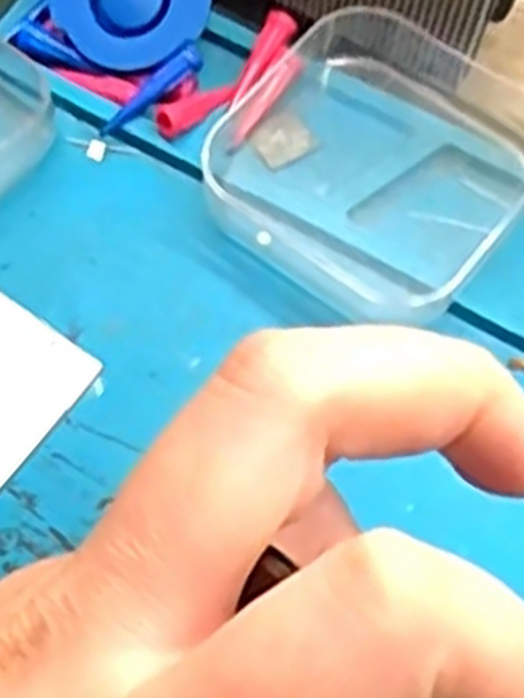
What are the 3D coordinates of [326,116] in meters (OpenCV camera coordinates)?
(0.015, -0.054, 0.252)

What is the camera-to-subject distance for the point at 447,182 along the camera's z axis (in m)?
0.247

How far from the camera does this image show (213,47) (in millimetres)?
256

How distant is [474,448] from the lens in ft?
0.503

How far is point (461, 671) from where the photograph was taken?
0.122 metres

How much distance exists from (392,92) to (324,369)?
130 millimetres

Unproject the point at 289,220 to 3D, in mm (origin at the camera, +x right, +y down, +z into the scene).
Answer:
(6, -28, 238)

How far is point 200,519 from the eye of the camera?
0.135 meters

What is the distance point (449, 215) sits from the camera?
0.244 metres

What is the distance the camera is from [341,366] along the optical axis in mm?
142

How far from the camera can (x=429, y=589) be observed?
12.2 cm

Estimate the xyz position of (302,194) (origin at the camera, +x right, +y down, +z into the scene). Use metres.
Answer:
(0.009, -0.035, 0.244)

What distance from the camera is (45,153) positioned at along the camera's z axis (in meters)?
0.246
